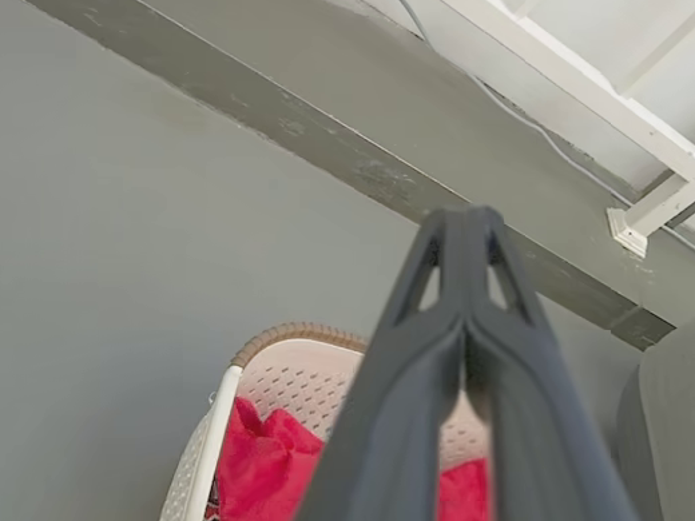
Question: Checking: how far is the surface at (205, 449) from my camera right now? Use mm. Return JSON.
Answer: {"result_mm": 408}

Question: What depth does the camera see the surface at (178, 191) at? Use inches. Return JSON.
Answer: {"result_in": 27.0}

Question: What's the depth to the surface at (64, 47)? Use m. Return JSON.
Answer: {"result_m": 0.708}

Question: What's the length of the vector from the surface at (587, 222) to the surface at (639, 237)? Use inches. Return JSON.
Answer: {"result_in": 4.0}

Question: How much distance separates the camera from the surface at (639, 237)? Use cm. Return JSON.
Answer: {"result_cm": 99.4}

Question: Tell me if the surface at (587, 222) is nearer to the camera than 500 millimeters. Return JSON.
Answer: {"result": false}

